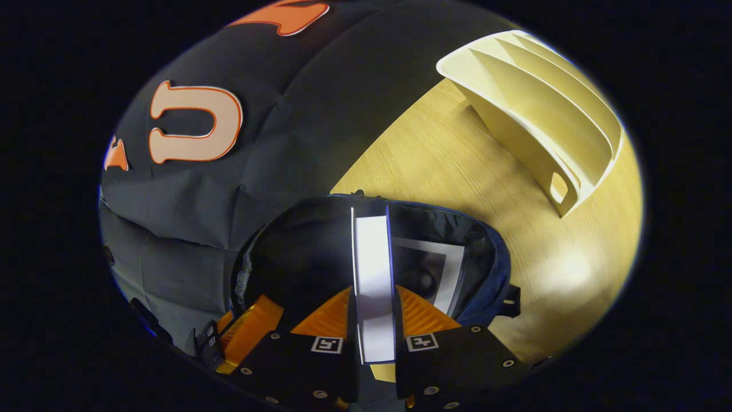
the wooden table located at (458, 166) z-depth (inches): 13
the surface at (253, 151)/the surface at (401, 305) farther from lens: surface at (253, 151)
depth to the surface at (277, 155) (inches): 18
